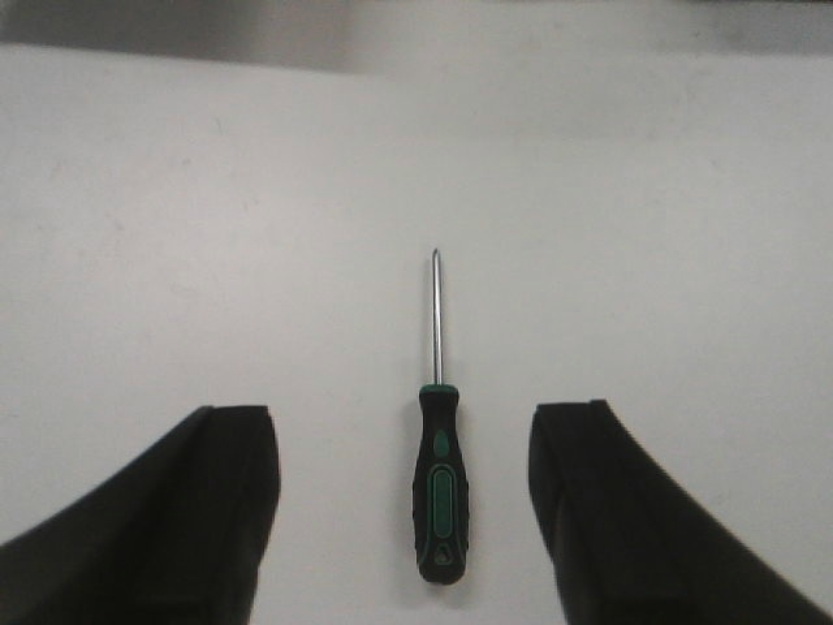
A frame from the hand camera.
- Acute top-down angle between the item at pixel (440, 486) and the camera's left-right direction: 88 deg
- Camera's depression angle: 69 deg
